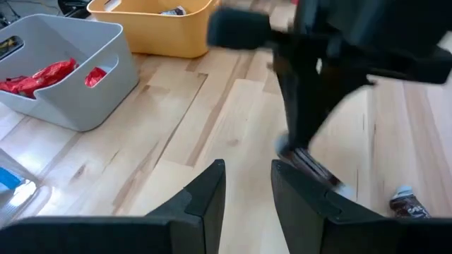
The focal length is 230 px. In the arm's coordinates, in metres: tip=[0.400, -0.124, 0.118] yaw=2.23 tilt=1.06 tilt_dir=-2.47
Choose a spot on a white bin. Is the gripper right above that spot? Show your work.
White bin: pixel (75, 106)
Going straight down, the gripper lands at: (245, 239)
Error right in the image ≈ -0.191 m
Error up in the image ≈ 0.137 m
Image right, in the arm's axes = (cos(yaw), sin(yaw)) = (cos(2.23), sin(2.23)) = (-0.612, 0.790)
Image up, in the arm's axes = (-sin(yaw), cos(yaw)) = (-0.790, -0.612)
Move = error right × image right + error up × image up = -0.191 × (-0.612, 0.790) + 0.137 × (-0.790, -0.612) = (0.009, -0.235) m
Goal = tip + move = (0.400, -0.124) + (0.009, -0.235) = (0.409, -0.359) m
Length of the move = √(0.009² + (-0.235)²) = 0.235 m
Lined up (within 0.02 m)? 0.235 ≥ 0.02, so no
